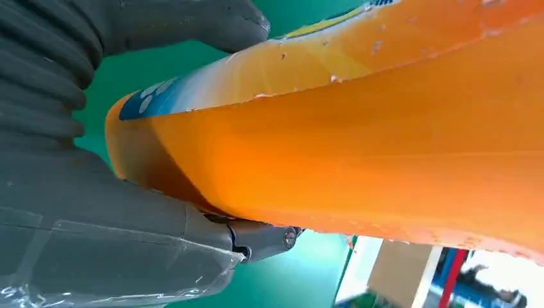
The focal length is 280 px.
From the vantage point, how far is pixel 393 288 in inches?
28.45

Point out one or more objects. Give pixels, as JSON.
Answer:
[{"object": "bottle", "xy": [359, 141]}]

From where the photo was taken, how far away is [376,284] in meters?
0.75

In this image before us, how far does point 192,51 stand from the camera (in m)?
0.23
